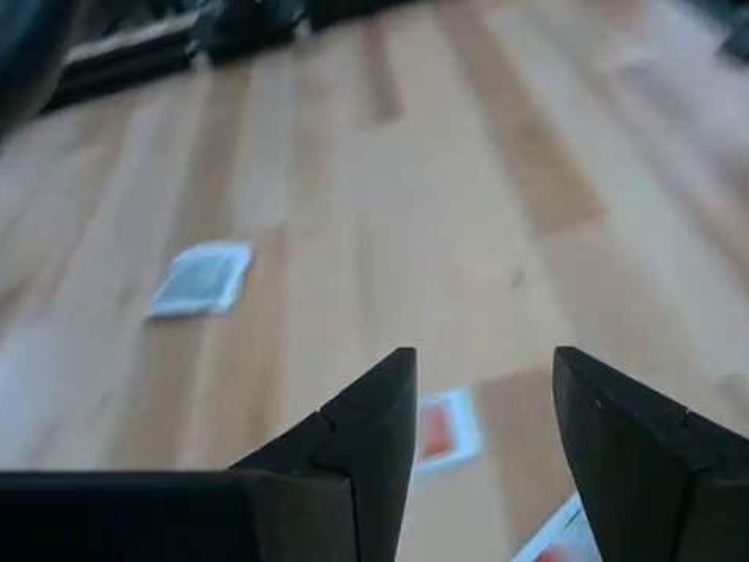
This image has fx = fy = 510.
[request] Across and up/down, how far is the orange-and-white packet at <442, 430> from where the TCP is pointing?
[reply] 1.0 cm left and 6.8 cm down
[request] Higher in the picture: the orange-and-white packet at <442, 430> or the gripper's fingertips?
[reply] the gripper's fingertips
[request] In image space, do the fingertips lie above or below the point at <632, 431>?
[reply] above
